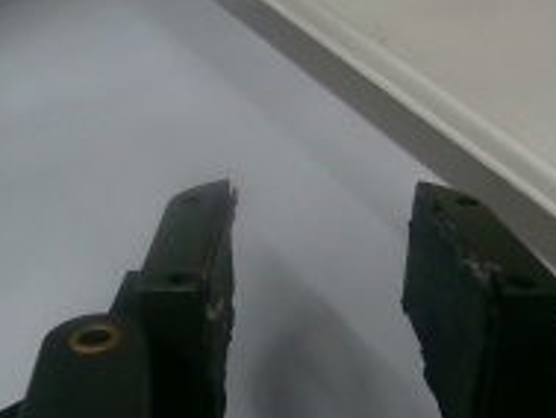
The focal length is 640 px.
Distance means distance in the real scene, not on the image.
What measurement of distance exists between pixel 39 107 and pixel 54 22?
3.7 centimetres

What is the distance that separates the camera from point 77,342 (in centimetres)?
6.9

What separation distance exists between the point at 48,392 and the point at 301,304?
0.076 metres

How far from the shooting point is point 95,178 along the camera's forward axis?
154mm

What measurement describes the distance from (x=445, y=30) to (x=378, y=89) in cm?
3.0

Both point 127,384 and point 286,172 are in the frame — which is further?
point 286,172

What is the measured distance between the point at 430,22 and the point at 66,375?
15.0 cm

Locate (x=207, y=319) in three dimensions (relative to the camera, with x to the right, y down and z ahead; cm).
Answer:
(-0.8, 1.3, 7.4)

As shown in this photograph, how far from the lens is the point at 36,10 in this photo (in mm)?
194

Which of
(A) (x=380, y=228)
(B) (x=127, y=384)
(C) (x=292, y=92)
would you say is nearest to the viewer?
(B) (x=127, y=384)

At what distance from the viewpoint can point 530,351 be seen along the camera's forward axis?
0.238 feet

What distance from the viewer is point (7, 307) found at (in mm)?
133

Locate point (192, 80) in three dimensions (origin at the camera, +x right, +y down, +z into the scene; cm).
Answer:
(-2.3, -3.5, 17.3)

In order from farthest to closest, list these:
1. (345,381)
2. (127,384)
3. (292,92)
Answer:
(292,92), (345,381), (127,384)

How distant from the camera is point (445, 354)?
0.084m

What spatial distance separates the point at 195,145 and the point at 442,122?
6.2cm

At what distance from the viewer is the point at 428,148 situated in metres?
0.154

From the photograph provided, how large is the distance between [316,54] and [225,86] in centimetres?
2.7

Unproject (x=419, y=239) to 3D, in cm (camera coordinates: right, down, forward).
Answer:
(2.1, 0.5, 9.7)

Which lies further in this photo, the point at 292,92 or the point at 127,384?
the point at 292,92

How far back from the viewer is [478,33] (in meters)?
0.177

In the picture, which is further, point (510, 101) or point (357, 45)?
point (510, 101)

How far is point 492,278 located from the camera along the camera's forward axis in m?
0.074
